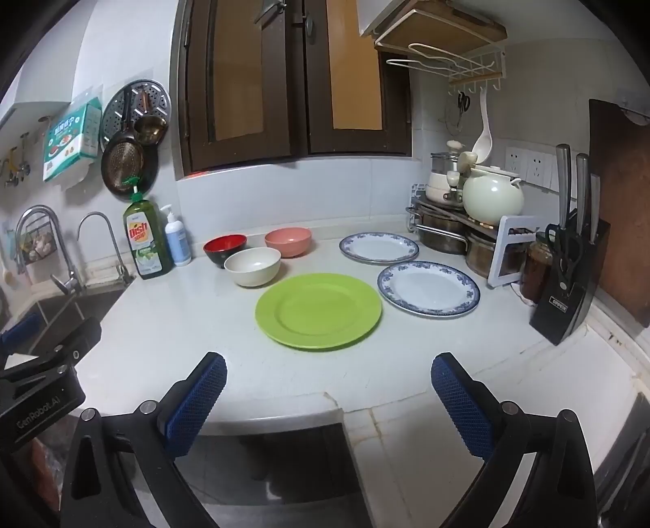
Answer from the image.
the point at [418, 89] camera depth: 58.1 cm
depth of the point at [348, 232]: 74.8 cm
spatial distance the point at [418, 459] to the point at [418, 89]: 88.9 cm
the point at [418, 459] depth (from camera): 19.5 cm
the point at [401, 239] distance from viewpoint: 69.7 cm
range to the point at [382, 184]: 71.0 cm
